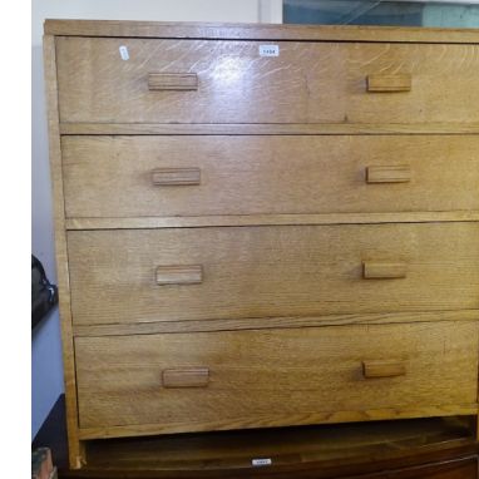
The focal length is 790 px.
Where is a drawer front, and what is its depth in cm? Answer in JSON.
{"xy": [271, 82], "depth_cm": 133.0}
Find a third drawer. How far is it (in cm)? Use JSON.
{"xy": [271, 271], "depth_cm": 136.8}
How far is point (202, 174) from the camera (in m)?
1.33
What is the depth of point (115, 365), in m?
1.35
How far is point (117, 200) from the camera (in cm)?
132.1
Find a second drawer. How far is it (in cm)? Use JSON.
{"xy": [273, 173], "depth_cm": 134.7}
